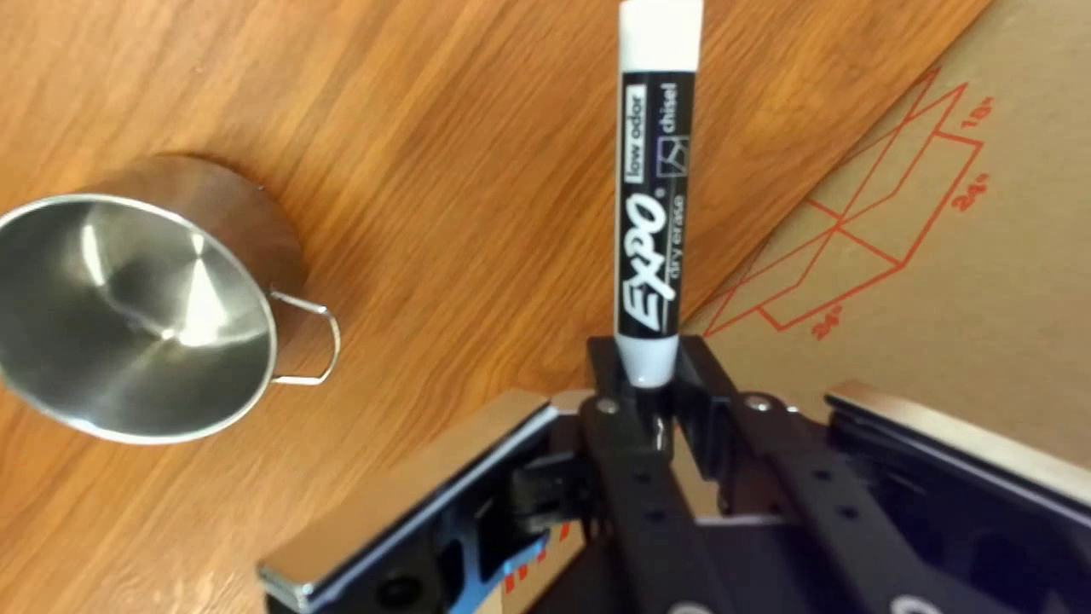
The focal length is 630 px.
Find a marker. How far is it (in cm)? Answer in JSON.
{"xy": [642, 235], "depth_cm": 14.3}
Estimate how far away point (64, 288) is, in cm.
24.6
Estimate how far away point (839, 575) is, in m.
0.076
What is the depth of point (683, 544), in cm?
8.1
